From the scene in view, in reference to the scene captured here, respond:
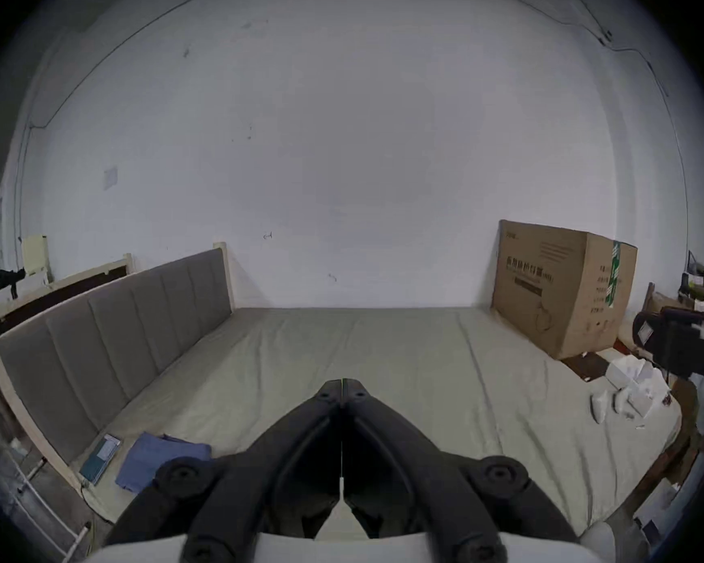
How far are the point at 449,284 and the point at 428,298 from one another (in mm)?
139

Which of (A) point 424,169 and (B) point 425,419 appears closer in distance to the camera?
(B) point 425,419

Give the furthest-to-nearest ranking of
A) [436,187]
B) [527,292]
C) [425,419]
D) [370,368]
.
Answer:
[436,187] > [527,292] > [370,368] > [425,419]

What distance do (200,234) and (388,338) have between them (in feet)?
3.73

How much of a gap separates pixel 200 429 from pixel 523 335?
1.24 metres

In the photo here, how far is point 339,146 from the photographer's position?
39.35 inches

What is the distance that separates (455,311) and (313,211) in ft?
2.93

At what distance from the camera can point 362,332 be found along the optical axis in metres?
0.94

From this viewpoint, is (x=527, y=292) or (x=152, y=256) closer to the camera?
(x=527, y=292)

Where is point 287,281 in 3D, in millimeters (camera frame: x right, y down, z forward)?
(-339, 0, 1184)

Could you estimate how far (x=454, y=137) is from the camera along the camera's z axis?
3.156ft

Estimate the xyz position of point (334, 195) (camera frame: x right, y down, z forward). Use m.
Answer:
(-0.080, -0.416, 1.068)

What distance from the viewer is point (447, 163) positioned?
1007 millimetres

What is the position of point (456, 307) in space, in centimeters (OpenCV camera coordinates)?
(58.1, 14.2, 118.9)

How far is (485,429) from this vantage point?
0.42 m

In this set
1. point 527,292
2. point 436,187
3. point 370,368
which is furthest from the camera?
point 436,187

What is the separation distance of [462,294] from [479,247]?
0.912ft

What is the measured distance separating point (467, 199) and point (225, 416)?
4.399 ft

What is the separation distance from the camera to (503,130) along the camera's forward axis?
918mm

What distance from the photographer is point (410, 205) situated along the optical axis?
1.07 meters

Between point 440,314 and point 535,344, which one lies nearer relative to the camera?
point 535,344

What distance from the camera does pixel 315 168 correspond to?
103.1cm

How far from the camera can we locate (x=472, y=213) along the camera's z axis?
3.522ft
